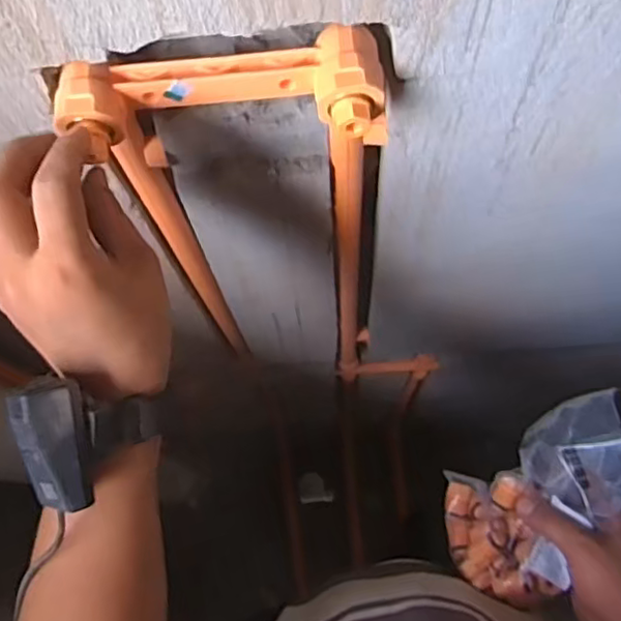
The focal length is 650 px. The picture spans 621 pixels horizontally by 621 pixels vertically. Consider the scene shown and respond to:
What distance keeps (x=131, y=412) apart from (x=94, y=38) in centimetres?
20.3

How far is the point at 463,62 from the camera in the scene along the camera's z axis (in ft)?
1.19

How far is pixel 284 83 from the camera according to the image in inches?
14.55

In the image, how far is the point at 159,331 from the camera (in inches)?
14.45

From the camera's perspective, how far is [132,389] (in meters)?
0.36

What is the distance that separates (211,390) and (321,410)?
0.930 ft

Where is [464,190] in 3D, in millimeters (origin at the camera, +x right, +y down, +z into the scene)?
(121, -94, 508)

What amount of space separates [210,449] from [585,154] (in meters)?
1.35

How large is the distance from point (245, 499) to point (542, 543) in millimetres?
1149

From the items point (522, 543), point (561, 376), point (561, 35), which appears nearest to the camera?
point (561, 35)

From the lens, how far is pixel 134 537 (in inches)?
15.17

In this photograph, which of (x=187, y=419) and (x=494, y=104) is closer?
(x=494, y=104)

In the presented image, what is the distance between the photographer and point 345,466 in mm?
1591

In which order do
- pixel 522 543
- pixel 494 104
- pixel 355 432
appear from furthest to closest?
pixel 355 432 → pixel 522 543 → pixel 494 104

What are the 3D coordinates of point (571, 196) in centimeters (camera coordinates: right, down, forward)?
(21.1, -9.3, 52.5)

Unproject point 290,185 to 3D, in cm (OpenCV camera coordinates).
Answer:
(-1.5, -9.4, 48.2)

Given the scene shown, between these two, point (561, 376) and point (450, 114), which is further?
point (561, 376)

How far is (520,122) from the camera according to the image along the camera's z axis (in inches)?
16.61

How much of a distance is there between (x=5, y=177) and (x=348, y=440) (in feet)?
4.44

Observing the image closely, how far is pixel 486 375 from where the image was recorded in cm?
147.4

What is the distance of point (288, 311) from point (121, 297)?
43.6cm

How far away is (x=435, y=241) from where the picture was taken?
58.1cm

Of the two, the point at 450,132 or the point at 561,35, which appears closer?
the point at 561,35
